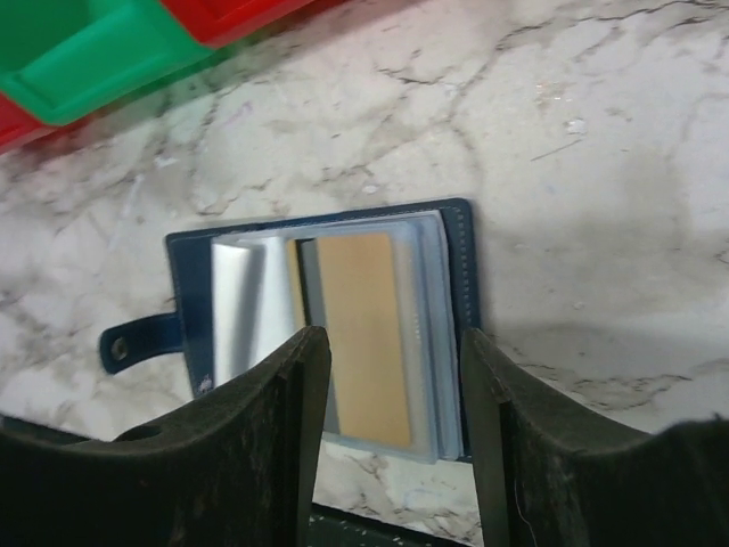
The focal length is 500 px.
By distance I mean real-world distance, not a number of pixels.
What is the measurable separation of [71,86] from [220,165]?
2.96 inches

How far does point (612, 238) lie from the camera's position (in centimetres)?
15.4

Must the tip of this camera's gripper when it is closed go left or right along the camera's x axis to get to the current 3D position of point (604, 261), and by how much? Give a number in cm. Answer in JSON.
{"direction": "right", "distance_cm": 7.0}

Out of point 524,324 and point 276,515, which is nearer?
point 276,515

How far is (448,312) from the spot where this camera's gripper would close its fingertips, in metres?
0.040

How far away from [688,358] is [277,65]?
198mm

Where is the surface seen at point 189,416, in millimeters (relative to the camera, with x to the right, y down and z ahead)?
(-29, 24, 85)

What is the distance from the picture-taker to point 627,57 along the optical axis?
14.5cm

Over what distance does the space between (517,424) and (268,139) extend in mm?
189

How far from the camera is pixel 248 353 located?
0.235m

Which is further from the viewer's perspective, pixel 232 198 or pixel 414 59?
pixel 232 198

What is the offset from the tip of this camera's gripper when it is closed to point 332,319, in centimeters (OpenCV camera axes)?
(-2.2, 0.0, 5.9)

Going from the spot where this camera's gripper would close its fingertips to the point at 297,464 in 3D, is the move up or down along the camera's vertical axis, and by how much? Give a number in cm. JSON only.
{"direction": "down", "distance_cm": 2.2}

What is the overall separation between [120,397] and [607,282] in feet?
1.000

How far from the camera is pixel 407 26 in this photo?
0.184m

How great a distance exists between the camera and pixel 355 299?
200 millimetres

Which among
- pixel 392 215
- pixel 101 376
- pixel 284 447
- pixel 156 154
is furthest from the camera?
pixel 101 376

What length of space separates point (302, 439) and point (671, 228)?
0.124 m

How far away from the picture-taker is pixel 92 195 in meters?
0.314

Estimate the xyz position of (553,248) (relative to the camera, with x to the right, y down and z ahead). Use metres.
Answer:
(0.065, -0.008, 0.165)

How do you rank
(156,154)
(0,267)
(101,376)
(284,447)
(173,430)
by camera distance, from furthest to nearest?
(0,267) > (101,376) > (156,154) > (284,447) > (173,430)

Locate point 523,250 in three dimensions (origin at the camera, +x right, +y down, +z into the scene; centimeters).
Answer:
(5.7, -0.8, 17.1)

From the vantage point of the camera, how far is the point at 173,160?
267 millimetres

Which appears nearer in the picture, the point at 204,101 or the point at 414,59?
the point at 414,59

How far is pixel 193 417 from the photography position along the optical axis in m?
0.083

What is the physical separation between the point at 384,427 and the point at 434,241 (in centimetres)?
8.0

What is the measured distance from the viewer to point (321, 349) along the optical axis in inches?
5.43
